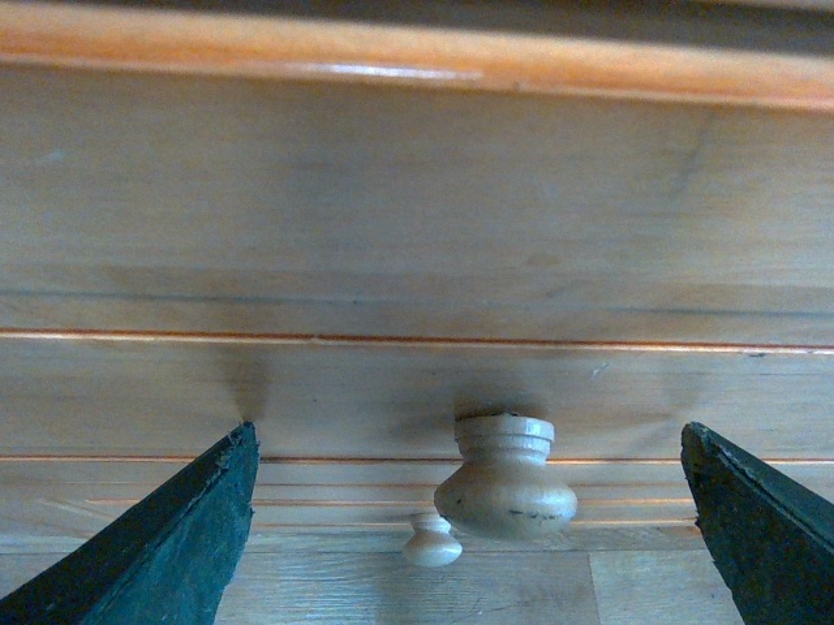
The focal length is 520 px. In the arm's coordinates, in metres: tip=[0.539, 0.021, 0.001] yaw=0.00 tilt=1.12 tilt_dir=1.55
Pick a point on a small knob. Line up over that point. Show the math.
Small knob: at (433, 547)
Where the gripper would land: (458, 435)
Gap right in the picture ≈ 0.004 m
Gap up in the picture ≈ 0.004 m
Picture right, in the arm's axes = (cos(yaw), sin(yaw)) = (cos(0.00), sin(0.00)) = (1.000, 0.000)
Picture up, in the arm's axes = (-sin(yaw), cos(yaw)) = (0.000, 1.000)
Move = gap right × picture right + gap up × picture up = 0.004 × (1.000, 0.000) + 0.004 × (0.000, 1.000) = (0.004, 0.004) m
Goal = tip + move = (0.539, 0.021) + (0.004, 0.004) = (0.543, 0.025) m
Length of the move = √(0.004² + 0.004²) = 0.006 m
Lined up to begin with (within 0.02 m)? 0.006 < 0.02, so yes
